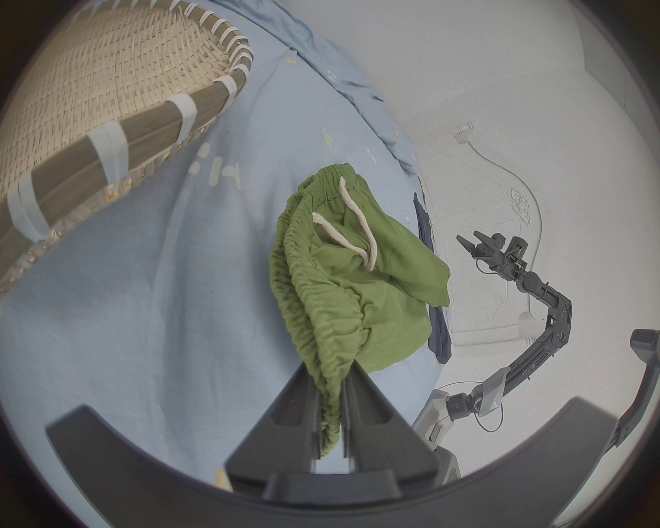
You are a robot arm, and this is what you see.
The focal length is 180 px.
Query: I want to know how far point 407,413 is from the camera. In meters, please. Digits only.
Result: 0.291
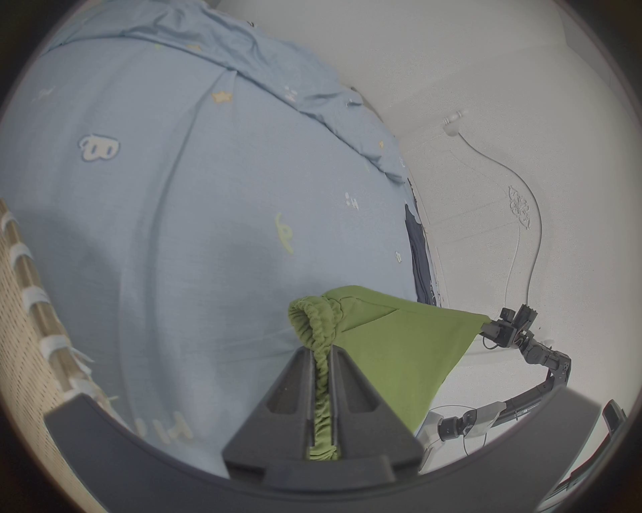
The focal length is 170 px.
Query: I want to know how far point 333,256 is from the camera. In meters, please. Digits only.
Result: 0.266
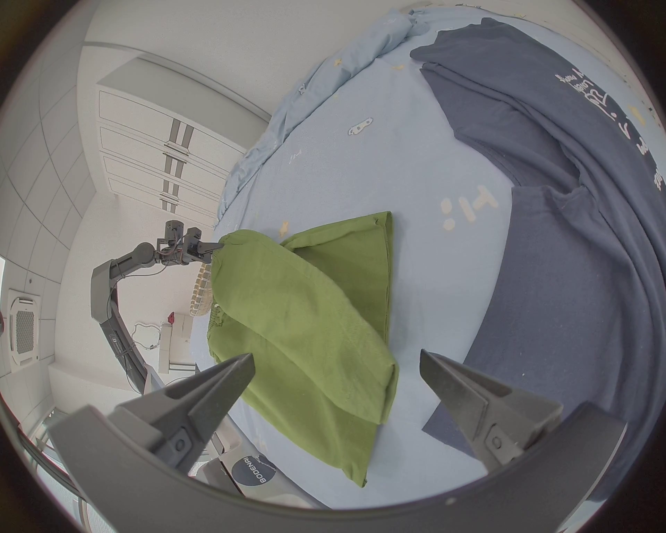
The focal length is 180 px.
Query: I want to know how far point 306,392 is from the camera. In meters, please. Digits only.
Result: 0.177
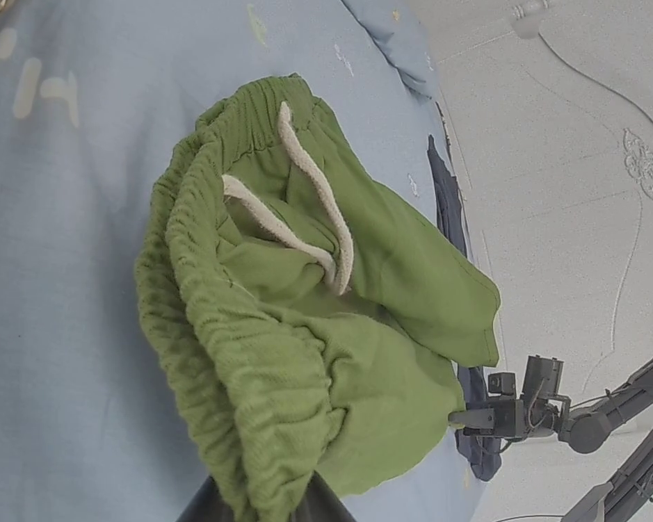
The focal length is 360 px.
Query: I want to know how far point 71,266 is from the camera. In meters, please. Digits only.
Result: 0.107
